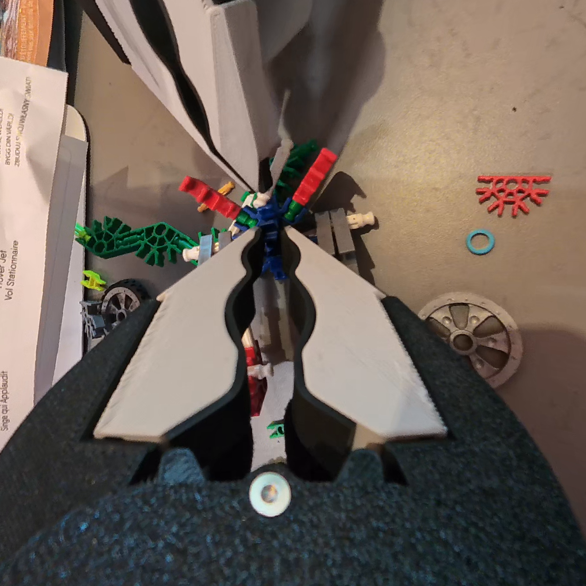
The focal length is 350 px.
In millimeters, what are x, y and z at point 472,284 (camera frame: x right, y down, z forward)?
(70, -5, 143)

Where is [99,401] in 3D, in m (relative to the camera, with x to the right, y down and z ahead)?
(-0.038, 0.021, 0.069)

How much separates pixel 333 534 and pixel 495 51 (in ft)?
0.541

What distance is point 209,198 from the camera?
0.452ft

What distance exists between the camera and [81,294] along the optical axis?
0.779ft

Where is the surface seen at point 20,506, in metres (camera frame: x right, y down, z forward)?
(-0.041, 0.032, 0.054)

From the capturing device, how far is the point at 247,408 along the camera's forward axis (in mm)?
83

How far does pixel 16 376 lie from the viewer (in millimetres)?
127

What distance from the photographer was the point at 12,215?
116 millimetres

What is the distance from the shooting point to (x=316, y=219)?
14.9 cm

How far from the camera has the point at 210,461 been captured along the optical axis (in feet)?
0.245

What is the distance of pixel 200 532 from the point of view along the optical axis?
49 millimetres

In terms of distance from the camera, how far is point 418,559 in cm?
4.8
